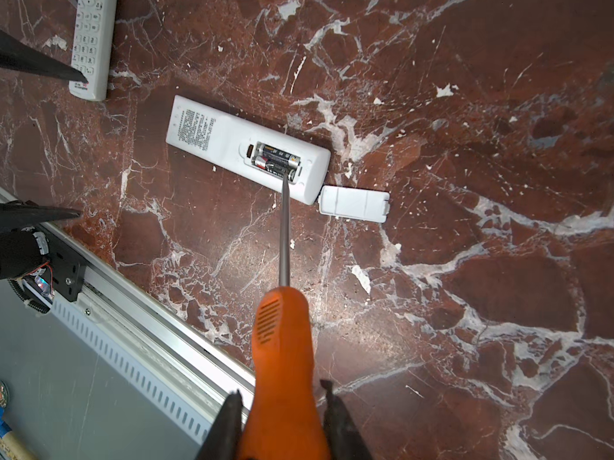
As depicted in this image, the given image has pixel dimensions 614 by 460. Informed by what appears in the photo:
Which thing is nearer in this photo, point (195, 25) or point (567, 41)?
point (567, 41)

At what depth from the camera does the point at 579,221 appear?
229mm

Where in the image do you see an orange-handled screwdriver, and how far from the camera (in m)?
(279, 333), 0.088 m

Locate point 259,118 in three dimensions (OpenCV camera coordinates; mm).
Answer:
(-49, -104, 297)

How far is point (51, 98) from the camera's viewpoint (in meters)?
0.394

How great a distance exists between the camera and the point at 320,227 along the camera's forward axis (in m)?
0.288

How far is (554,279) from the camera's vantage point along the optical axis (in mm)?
236

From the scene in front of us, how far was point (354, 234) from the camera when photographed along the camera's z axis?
0.912 feet

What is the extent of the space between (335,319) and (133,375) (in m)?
0.306

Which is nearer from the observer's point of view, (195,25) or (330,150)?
(330,150)

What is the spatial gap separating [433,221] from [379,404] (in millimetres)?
168

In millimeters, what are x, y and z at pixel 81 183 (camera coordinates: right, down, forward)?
(-317, -61, 389)

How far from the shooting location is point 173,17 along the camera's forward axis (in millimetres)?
319

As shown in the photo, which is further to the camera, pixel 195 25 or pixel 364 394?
pixel 195 25

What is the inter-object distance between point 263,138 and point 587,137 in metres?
0.240

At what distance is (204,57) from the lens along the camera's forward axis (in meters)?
0.310

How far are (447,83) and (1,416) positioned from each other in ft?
2.839

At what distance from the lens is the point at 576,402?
9.37 inches
